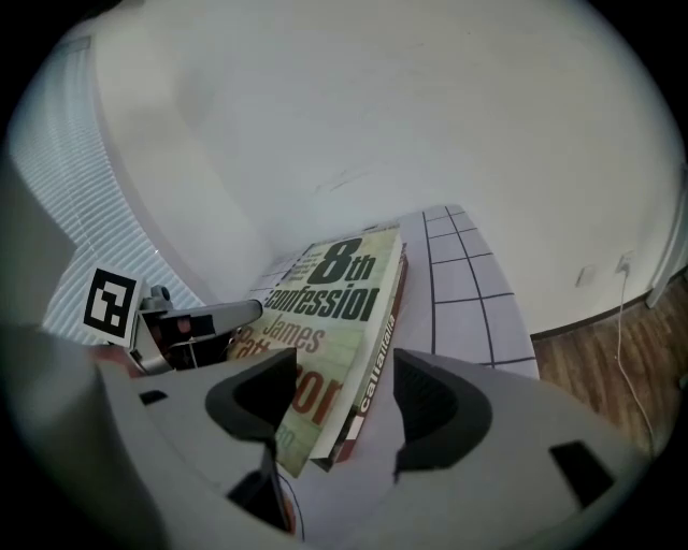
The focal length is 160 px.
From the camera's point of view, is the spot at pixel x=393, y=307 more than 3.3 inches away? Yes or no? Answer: Yes
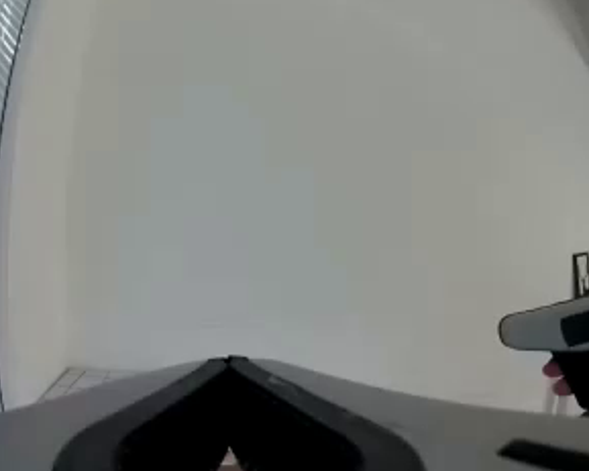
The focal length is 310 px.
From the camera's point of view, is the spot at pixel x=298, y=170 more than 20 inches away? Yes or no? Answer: Yes
